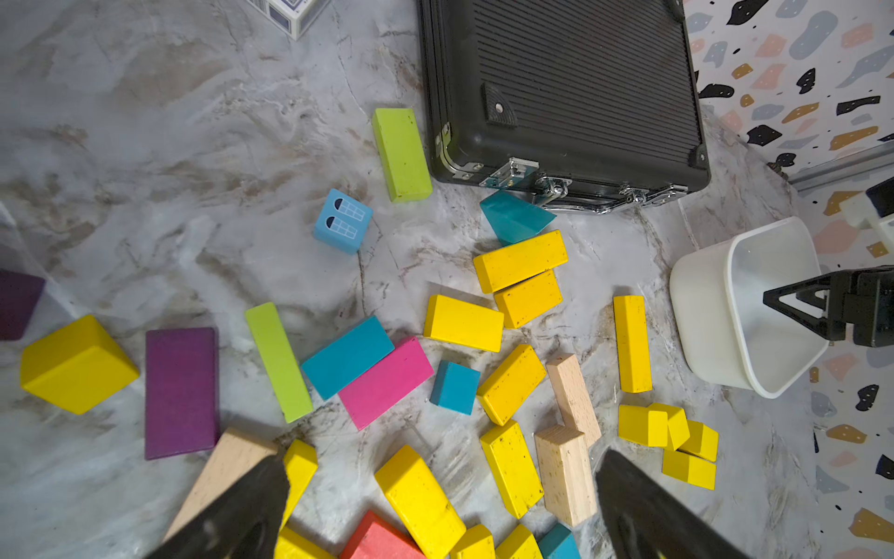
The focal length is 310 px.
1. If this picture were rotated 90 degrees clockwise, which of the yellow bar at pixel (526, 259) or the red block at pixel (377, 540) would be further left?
the red block
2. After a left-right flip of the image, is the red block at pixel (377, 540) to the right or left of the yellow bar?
right
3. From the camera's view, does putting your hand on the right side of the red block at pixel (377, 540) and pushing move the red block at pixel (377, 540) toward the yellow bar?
no
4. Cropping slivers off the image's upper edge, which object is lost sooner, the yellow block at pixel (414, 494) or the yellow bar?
the yellow bar
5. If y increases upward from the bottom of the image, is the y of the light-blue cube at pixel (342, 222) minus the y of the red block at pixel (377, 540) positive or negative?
positive
